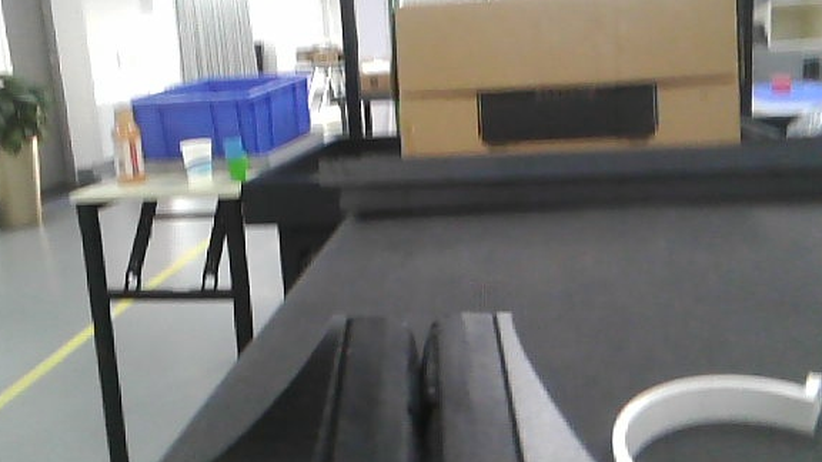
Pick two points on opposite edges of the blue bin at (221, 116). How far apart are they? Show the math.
Real size ≈ 46.5 cm
Edge pixels: (137, 123), (308, 110)
Size in pixels = √((308 - 137)² + (123 - 110)²) = 171 px
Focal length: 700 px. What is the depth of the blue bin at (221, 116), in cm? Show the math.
Distance = focal length · real size / size in pixels = 700 · 46.5 / 171 = 190.4 cm
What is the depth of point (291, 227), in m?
1.375
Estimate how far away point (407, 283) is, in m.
0.756
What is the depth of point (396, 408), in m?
0.087
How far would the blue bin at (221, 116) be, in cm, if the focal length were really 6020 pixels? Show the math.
Distance = focal length · real size / size in pixels = 6020 · 46.5 / 171 = 1637.0 cm
